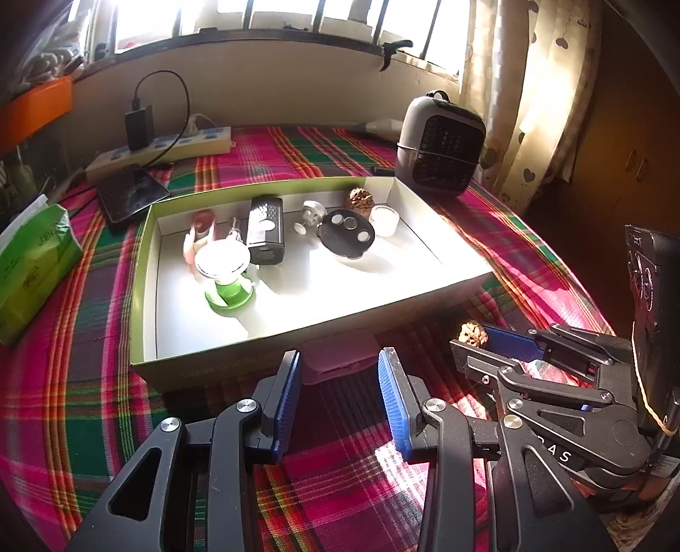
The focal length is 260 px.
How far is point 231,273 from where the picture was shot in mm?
138

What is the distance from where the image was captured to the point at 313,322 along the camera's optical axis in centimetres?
12.2

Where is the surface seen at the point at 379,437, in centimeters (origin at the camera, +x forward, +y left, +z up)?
(12.5, -2.1, -8.1)

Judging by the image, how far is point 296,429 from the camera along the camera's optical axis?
0.397 feet

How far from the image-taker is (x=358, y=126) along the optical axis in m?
0.47

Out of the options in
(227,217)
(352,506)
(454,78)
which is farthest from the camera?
(454,78)

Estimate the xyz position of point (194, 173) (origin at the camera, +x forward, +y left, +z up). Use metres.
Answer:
(0.272, 0.184, 0.147)

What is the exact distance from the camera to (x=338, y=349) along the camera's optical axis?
0.14m

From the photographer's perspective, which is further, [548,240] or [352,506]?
[548,240]

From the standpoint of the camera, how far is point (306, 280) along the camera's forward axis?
0.615 feet

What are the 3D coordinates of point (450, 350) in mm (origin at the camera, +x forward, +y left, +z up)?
(170, -78, -44)

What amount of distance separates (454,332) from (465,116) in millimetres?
265

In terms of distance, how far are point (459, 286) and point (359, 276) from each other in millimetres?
75

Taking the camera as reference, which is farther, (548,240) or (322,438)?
(548,240)

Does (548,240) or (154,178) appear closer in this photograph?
(154,178)

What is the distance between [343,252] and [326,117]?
0.45 metres

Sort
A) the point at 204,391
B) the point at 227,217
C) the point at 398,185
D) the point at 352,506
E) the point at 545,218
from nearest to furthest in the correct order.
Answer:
the point at 352,506
the point at 204,391
the point at 227,217
the point at 398,185
the point at 545,218

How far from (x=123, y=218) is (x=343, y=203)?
9.03 inches

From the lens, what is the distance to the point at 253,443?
0.06 meters

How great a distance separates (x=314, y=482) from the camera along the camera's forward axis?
10.4 cm

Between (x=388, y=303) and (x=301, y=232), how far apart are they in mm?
113

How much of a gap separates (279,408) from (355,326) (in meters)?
0.07

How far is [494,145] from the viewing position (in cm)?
40.5
